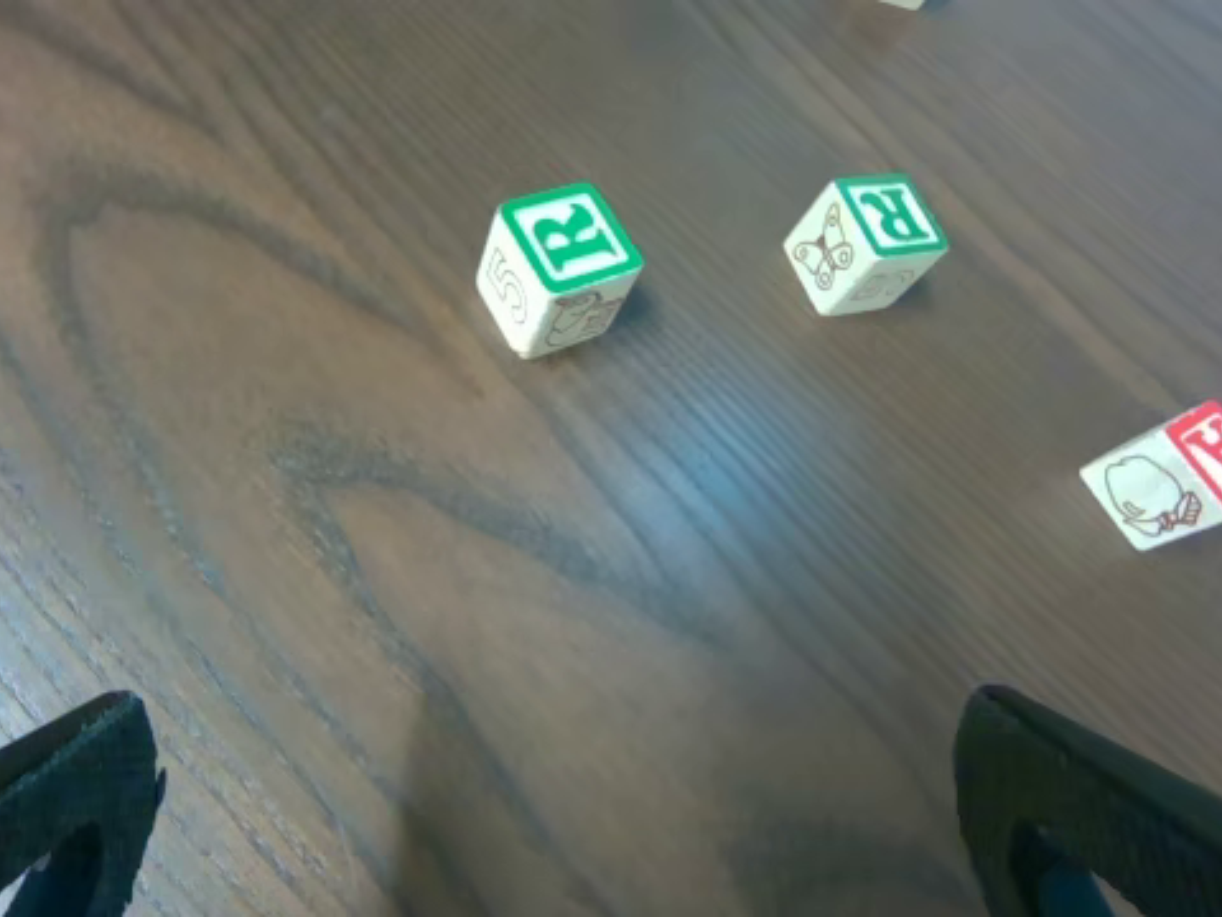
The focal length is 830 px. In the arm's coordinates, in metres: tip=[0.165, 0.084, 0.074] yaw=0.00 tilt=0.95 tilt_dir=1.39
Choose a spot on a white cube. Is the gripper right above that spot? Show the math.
White cube: pixel (1187, 480)
Where the gripper would land: (436, 819)
Gap right in the image ≈ 0.201 m
Gap up in the image ≈ 0.091 m
Image right, in the arm's axes = (cos(yaw), sin(yaw)) = (cos(0.00), sin(0.00)) = (1.000, 0.000)
Image up, in the arm's axes = (-sin(yaw), cos(yaw)) = (0.000, 1.000)
Move = gap right * image right + gap up * image up = 0.201 * (1.000, 0.000) + 0.091 * (0.000, 1.000) = (0.201, 0.091) m
Goal = tip + move = (0.165, 0.084) + (0.201, 0.091) = (0.366, 0.175) m
Length of the move = sqrt(0.201^2 + 0.091^2) = 0.221 m
Lined up (within 0.02 m)? 0.221 >= 0.02, so no
